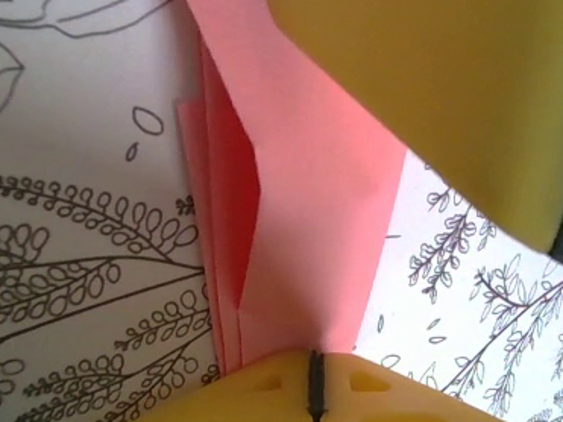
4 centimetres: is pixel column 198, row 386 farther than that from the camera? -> Yes.
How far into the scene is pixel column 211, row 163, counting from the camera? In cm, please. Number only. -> 7.5
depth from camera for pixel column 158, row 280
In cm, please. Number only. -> 7.6
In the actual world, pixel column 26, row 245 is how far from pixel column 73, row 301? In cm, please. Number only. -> 0.9
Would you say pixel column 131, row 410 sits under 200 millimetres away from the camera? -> Yes.
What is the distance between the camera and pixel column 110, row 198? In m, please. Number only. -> 0.069
